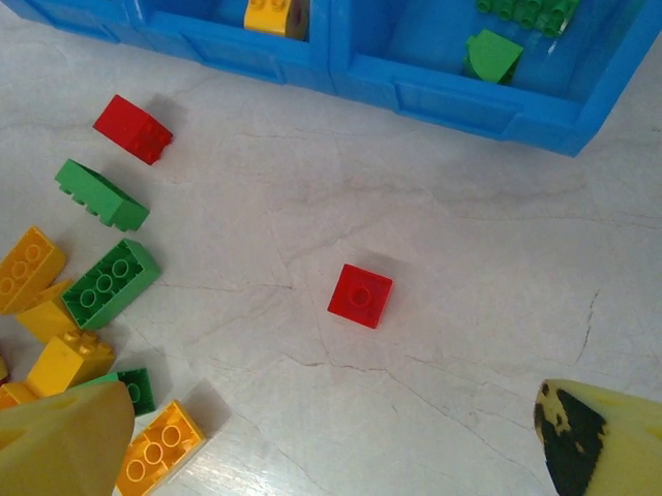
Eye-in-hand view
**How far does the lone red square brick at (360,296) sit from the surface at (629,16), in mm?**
About 193 mm

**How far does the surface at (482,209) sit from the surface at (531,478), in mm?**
About 163 mm

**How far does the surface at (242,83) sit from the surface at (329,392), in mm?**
About 243 mm

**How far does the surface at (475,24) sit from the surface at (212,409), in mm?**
About 327 mm

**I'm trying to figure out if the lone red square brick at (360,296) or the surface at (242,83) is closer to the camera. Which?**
The lone red square brick at (360,296)

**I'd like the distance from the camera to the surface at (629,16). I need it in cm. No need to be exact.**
About 19 cm

